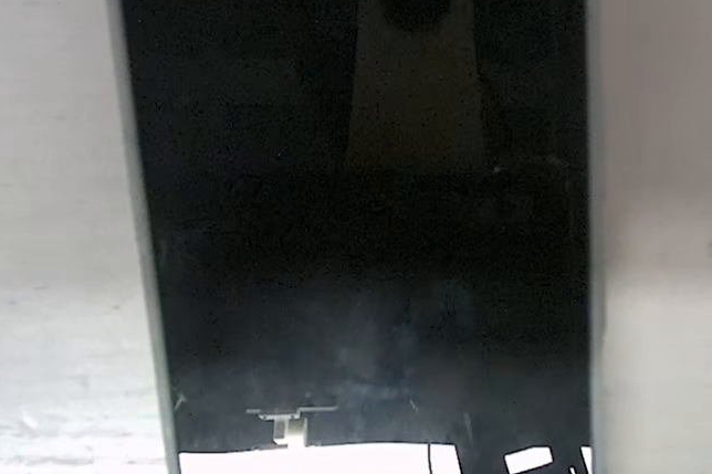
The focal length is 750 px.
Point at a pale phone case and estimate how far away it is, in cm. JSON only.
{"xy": [125, 69], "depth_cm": 11.6}
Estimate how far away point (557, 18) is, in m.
0.115
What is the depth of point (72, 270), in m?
0.129
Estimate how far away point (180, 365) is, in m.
0.123
